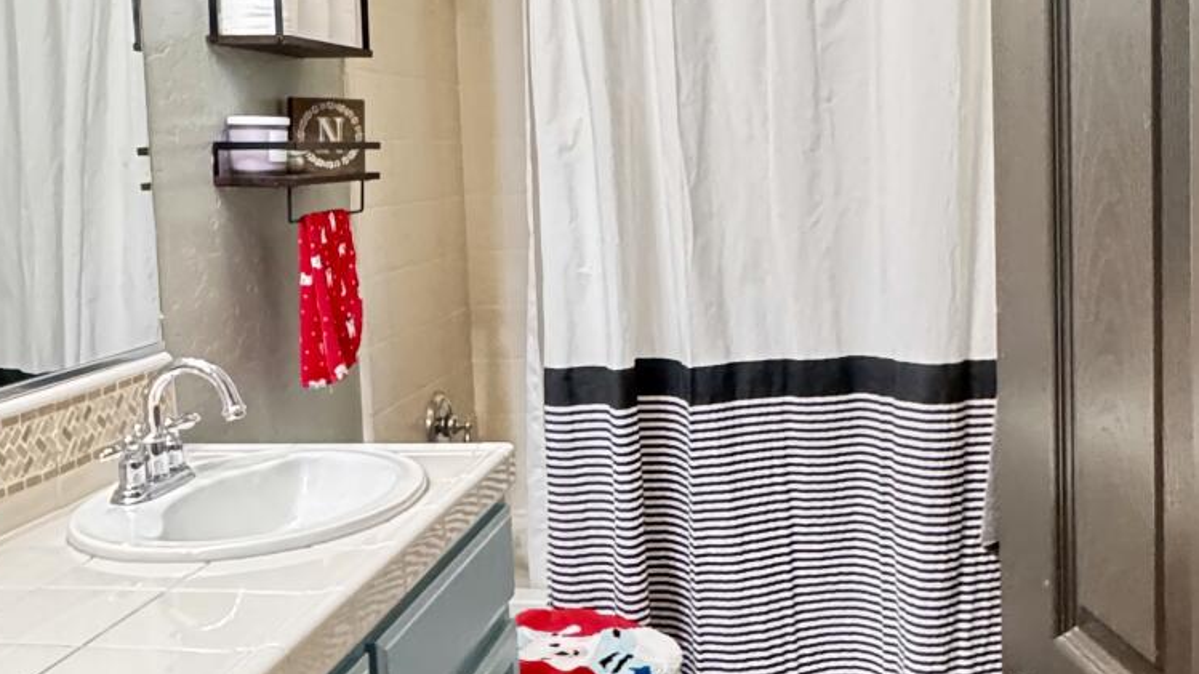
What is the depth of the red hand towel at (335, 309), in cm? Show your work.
Opposite edges: (328, 210), (331, 385)
Real span ~ 32.6 cm
Span in the image = sqrt((331 - 328)**2 + (385 - 210)**2) = 175 px
Focal length ~ 1290 px
Distance from the camera = focal length * real span / span in the image = 1290 * 32.6 / 175 = 240.3 cm
